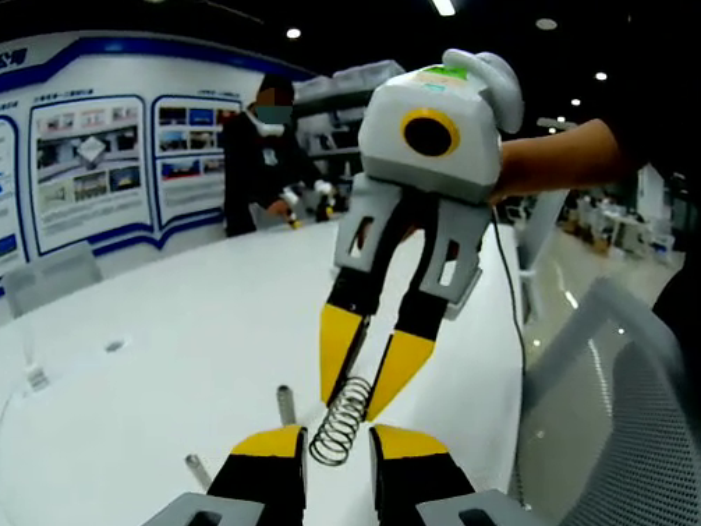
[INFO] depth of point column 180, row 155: 1987 mm
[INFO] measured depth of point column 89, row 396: 256 mm
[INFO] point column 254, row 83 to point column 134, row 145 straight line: 1438 mm
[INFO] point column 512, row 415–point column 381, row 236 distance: 262 mm
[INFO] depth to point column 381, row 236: 156 mm
